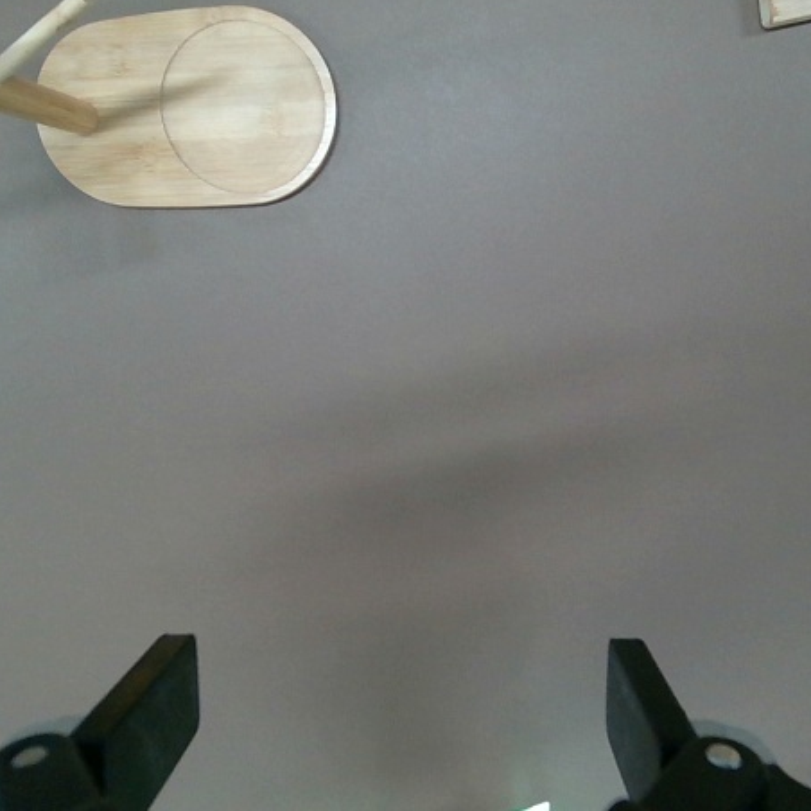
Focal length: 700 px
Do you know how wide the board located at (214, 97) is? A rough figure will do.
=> 17 cm
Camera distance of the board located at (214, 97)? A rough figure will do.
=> 50 cm
